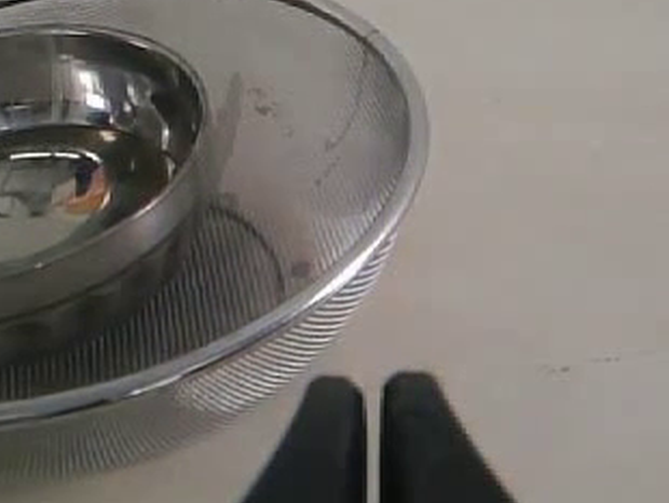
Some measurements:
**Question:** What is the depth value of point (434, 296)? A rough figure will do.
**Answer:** 37 centimetres

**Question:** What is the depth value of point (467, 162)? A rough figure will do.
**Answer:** 43 centimetres

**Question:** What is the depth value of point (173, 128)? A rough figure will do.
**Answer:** 37 centimetres

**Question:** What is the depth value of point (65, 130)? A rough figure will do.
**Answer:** 39 centimetres

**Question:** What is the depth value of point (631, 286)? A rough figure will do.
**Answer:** 37 centimetres

